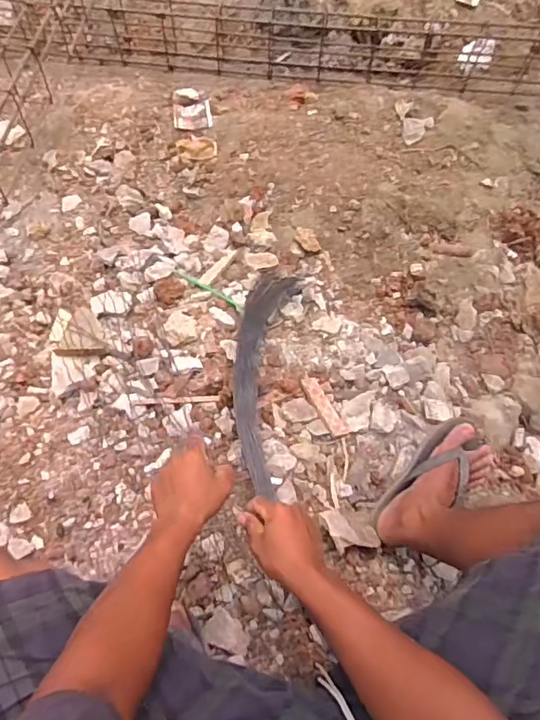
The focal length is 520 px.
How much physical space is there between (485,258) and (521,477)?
52.4cm

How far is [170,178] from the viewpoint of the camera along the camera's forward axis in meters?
1.421

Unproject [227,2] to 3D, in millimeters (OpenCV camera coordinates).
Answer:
(-140, -1166, 1696)

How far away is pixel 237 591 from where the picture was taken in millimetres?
842

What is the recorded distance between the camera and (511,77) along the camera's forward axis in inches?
65.52

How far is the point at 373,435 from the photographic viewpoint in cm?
100.9

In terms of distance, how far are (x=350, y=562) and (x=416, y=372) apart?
0.439 meters

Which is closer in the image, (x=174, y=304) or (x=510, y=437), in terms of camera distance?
(x=510, y=437)

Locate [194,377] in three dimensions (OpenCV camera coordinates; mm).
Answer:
(-152, 35, 1040)

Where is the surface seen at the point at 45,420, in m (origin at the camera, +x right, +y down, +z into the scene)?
(-0.441, 0.119, 1.020)

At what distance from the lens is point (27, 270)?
1232 millimetres

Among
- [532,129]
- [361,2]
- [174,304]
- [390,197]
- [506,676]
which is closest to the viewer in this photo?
[506,676]

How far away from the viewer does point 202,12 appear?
1.668 m

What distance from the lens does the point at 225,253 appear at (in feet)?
4.112

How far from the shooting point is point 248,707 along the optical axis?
52.1 centimetres

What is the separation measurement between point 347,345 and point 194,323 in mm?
337

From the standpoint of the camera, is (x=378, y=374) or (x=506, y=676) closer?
(x=506, y=676)

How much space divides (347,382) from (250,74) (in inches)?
47.03

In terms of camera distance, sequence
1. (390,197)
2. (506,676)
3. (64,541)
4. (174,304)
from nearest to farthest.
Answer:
(506,676), (64,541), (174,304), (390,197)

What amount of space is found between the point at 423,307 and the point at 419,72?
97.0cm

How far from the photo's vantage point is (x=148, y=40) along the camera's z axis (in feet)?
5.690

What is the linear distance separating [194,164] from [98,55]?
688 millimetres
